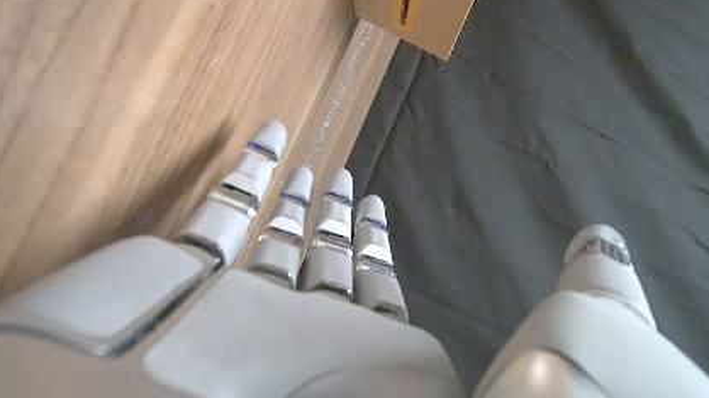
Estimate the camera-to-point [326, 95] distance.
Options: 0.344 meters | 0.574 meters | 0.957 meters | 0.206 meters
0.344 meters
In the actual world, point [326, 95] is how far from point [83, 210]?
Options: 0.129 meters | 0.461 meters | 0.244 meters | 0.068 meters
0.244 meters
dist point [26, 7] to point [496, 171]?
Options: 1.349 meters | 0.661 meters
0.661 meters
